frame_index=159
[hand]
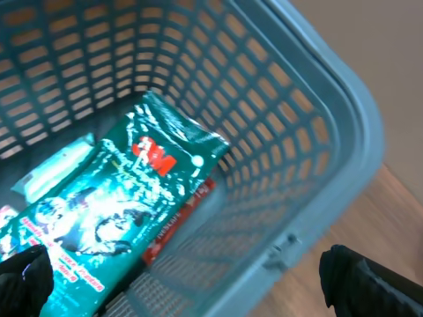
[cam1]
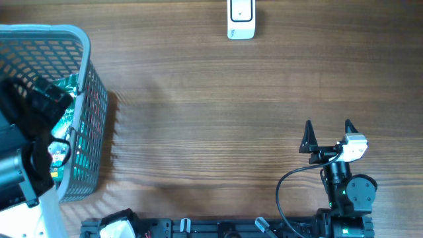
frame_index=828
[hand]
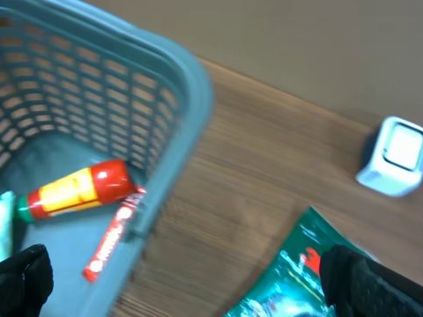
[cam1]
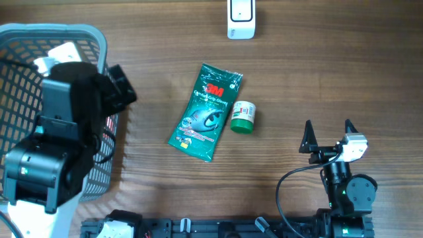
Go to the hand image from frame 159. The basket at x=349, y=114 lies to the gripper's right.
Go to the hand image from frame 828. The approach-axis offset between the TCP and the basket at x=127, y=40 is 22 cm.
